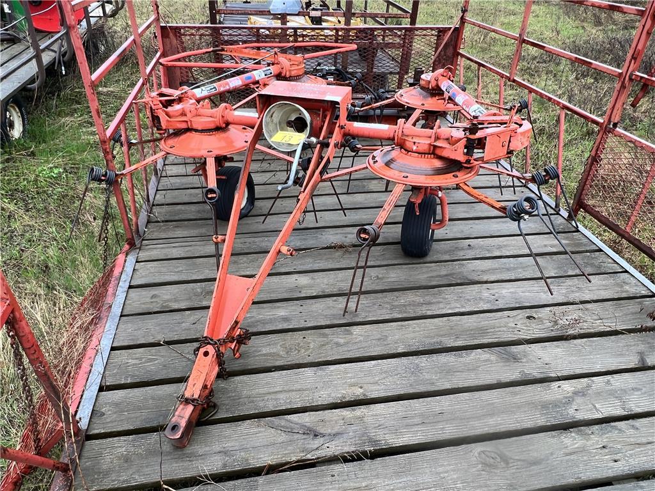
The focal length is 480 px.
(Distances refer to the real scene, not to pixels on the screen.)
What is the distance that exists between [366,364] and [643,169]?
2.23m

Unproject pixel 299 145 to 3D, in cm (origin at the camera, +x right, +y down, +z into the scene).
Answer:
(-14, -50, 241)

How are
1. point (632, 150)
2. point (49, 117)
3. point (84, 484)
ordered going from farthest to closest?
point (49, 117)
point (632, 150)
point (84, 484)

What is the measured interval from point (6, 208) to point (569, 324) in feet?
15.6

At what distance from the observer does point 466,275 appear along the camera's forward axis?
301 cm

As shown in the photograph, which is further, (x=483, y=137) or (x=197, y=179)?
(x=197, y=179)

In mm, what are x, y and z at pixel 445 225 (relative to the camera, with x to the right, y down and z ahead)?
(801, -137, 3248)

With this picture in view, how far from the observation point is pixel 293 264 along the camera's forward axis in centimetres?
310

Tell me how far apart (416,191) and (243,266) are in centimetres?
119

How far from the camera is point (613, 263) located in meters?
3.14

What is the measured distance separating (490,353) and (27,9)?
4.81 meters

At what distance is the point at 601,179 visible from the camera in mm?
3326

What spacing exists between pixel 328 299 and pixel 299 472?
109 cm

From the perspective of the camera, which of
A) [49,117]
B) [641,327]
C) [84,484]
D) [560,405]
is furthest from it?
[49,117]

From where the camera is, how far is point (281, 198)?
3898 millimetres

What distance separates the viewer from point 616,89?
3.02 metres

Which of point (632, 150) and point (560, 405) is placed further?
point (632, 150)

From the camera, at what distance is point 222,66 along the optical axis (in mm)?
3797

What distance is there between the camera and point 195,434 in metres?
2.00

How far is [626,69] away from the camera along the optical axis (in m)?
2.86

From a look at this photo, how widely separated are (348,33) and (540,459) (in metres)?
4.06

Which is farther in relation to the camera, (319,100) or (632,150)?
(632,150)

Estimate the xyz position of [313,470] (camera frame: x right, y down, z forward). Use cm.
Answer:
(-5, 89, 190)
